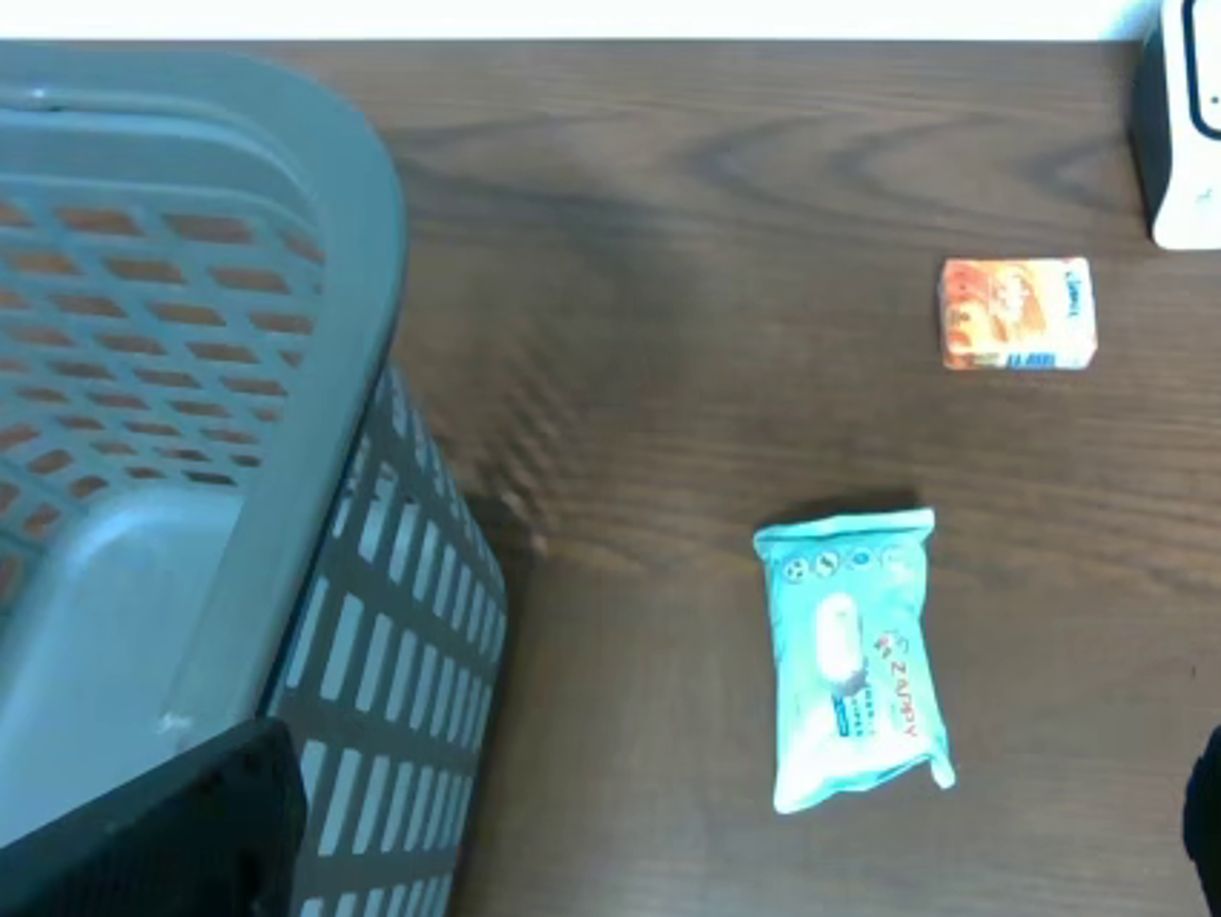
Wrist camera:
- sensor-to-grey plastic shopping basket distance: 18.1 inches
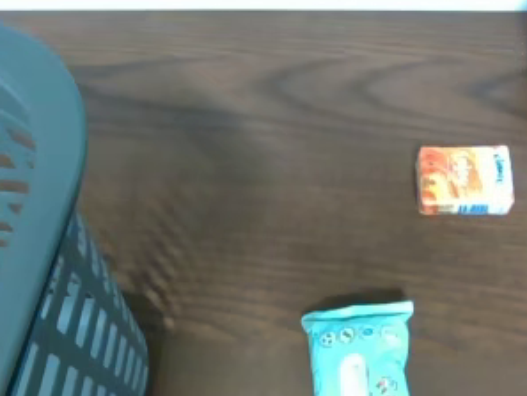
- sensor-to-orange box distance: 18.8 inches
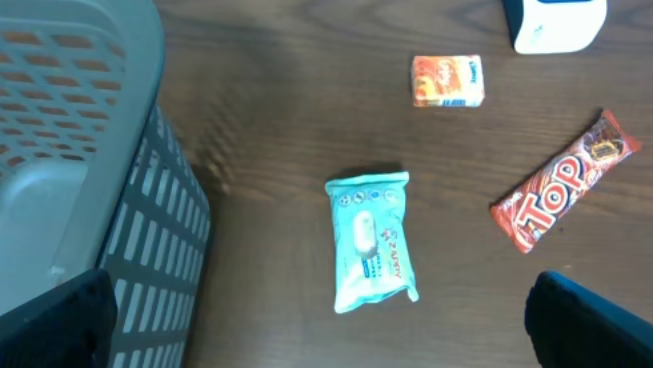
- sensor-to-orange box distance: 18.8 inches
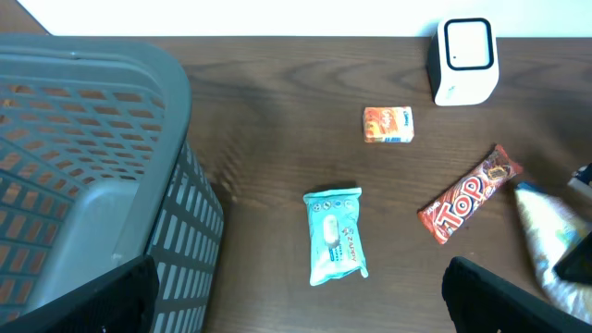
- sensor-to-orange box distance: 18.8 inches
